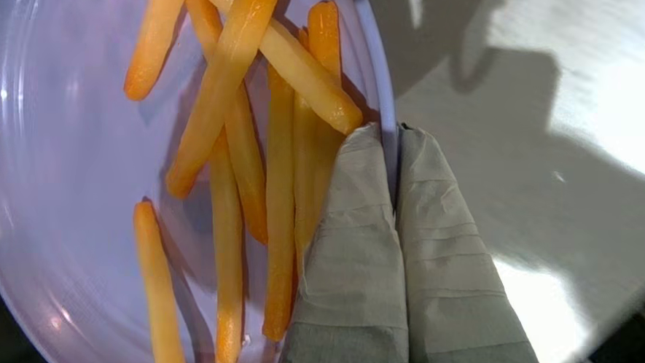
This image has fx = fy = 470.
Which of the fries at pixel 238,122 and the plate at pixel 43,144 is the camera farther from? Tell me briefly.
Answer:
Looks like the plate.
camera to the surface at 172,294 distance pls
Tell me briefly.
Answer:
Close to 18.5 cm.
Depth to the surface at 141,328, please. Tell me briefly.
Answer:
Estimated at 19.5 cm.
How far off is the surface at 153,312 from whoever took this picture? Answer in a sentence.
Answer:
I'd estimate 18.1 cm.
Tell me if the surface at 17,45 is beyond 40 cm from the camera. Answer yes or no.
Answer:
no
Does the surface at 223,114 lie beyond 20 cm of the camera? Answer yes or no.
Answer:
no
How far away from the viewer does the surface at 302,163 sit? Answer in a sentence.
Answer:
I'd estimate 13.6 cm.
